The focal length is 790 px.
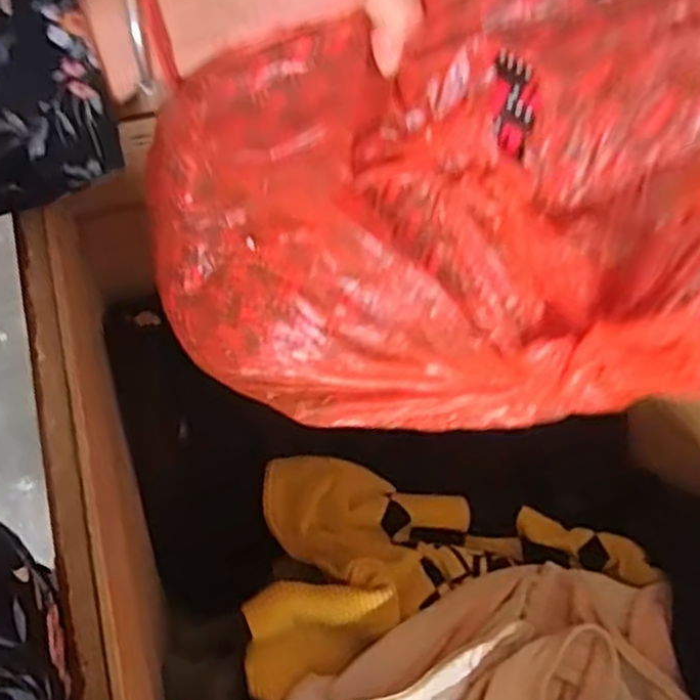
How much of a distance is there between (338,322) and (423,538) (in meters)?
0.312

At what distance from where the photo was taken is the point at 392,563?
56.6cm

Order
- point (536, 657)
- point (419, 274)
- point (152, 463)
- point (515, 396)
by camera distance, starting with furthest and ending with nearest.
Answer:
point (152, 463)
point (536, 657)
point (515, 396)
point (419, 274)

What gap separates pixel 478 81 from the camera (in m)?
0.331

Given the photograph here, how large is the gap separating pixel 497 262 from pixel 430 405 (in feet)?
0.252

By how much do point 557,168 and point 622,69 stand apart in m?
0.043

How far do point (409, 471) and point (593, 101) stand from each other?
39.4 centimetres

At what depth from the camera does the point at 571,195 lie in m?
0.333

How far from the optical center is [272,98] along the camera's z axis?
0.354m

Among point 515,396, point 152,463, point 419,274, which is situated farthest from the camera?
point 152,463

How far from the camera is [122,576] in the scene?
46.3cm

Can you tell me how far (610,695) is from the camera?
51.2cm

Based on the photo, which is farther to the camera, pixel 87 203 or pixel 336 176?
pixel 87 203

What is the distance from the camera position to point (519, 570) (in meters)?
0.601

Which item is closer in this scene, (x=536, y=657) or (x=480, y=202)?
(x=480, y=202)

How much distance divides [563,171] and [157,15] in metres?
0.190

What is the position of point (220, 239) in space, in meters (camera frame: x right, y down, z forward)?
(-0.061, -0.051, 0.364)

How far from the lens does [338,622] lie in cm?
49.7

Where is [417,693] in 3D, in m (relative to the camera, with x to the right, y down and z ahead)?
(0.037, 0.196, 0.449)

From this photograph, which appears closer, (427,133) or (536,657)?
(427,133)

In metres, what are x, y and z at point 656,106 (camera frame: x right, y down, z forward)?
(0.115, -0.092, 0.310)

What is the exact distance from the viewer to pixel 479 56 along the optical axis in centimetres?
32.9

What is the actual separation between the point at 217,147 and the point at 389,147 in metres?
0.078
